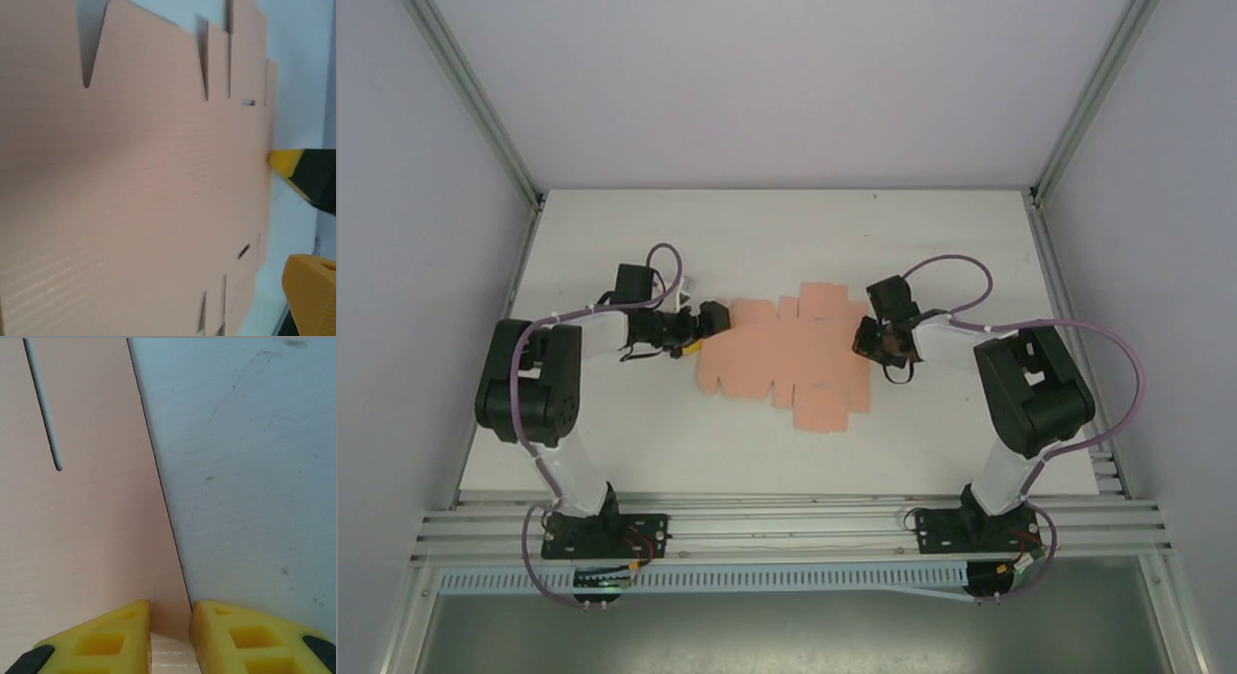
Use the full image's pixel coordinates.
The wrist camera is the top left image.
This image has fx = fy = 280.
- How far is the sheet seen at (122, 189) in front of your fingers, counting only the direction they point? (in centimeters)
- 4.9 cm more.
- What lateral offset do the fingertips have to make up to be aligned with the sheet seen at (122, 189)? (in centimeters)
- Estimate: 1.2 cm to the left.
